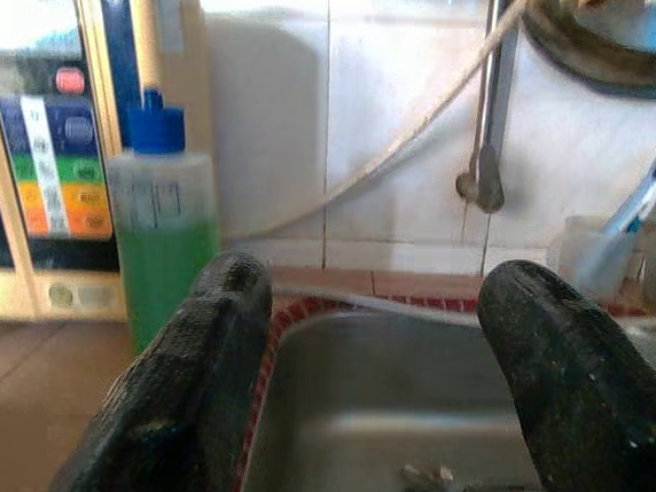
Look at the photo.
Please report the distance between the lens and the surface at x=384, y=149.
Roughly 500 mm.
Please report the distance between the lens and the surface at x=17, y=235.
Roughly 352 mm.
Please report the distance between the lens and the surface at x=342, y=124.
Roughly 492 mm.
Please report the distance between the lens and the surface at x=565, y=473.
Roughly 71 mm.
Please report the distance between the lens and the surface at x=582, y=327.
Roughly 73 mm.
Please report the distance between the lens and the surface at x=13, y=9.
Roughly 297 mm.
